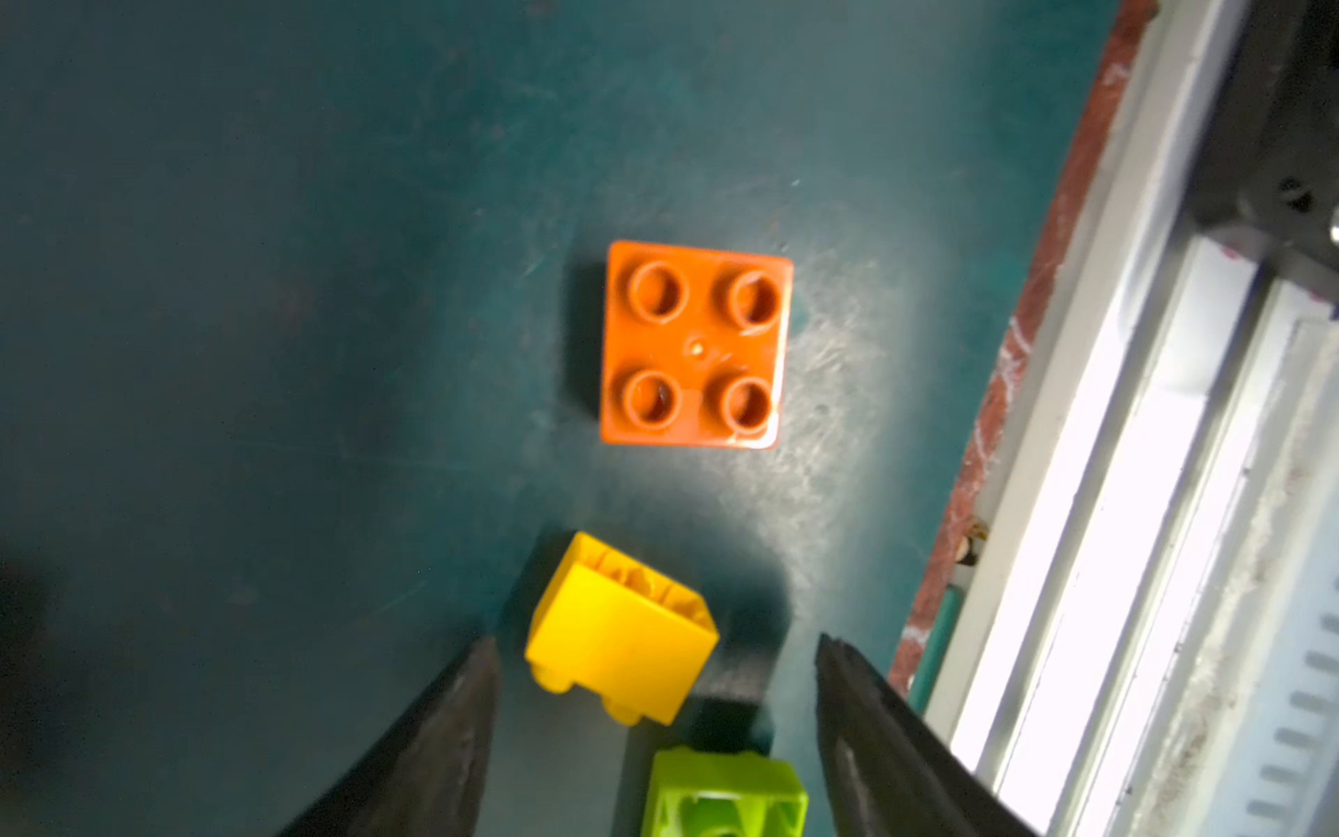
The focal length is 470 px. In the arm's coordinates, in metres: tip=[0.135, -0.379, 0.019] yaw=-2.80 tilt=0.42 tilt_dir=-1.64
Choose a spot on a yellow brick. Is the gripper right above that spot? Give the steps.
Yellow brick: pixel (623, 623)
Going straight down, the gripper lands at: (663, 670)
Gap right in the image ≈ -0.008 m
Gap up in the image ≈ 0.013 m
Image right, in the arm's axes = (cos(yaw), sin(yaw)) = (cos(-2.80), sin(-2.80)) = (-0.942, -0.335)
Image up, in the arm's axes = (-sin(yaw), cos(yaw)) = (0.335, -0.942)
Move = gap right * image right + gap up * image up = -0.008 * (-0.942, -0.335) + 0.013 * (0.335, -0.942) = (0.012, -0.010) m
Target = tip + move = (0.135, -0.379) + (0.012, -0.010) = (0.147, -0.389) m
Distance to move = sqrt(0.012^2 + (-0.010)^2) = 0.016 m
Lined up (within 0.02 m)? 0.016 < 0.02, so yes
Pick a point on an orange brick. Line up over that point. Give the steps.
Orange brick: pixel (696, 344)
Going straight down, the gripper lands at: (663, 670)
Gap right in the image ≈ 0.005 m
Gap up in the image ≈ 0.061 m
Image right, in the arm's axes = (cos(yaw), sin(yaw)) = (cos(-2.80), sin(-2.80)) = (-0.942, -0.335)
Image up, in the arm's axes = (-sin(yaw), cos(yaw)) = (0.335, -0.942)
Move = gap right * image right + gap up * image up = 0.005 * (-0.942, -0.335) + 0.061 * (0.335, -0.942) = (0.016, -0.059) m
Target = tip + move = (0.135, -0.379) + (0.016, -0.059) = (0.151, -0.438) m
Distance to move = sqrt(0.016^2 + (-0.059)^2) = 0.061 m
Lined up before moving (within 0.02 m)? 0.061 >= 0.02, so no
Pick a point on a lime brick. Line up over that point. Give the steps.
Lime brick: pixel (724, 794)
Going straight down, the gripper lands at: (663, 670)
Gap right in the image ≈ 0.012 m
Gap up in the image ≈ -0.025 m
Image right, in the arm's axes = (cos(yaw), sin(yaw)) = (cos(-2.80), sin(-2.80)) = (-0.942, -0.335)
Image up, in the arm's axes = (-sin(yaw), cos(yaw)) = (0.335, -0.942)
Move = gap right * image right + gap up * image up = 0.012 * (-0.942, -0.335) + (-0.025) * (0.335, -0.942) = (-0.020, 0.020) m
Target = tip + move = (0.135, -0.379) + (-0.020, 0.020) = (0.115, -0.359) m
Distance to move = sqrt((-0.020)^2 + 0.020^2) = 0.028 m
Lined up before moving (within 0.02 m)? 0.028 >= 0.02, so no
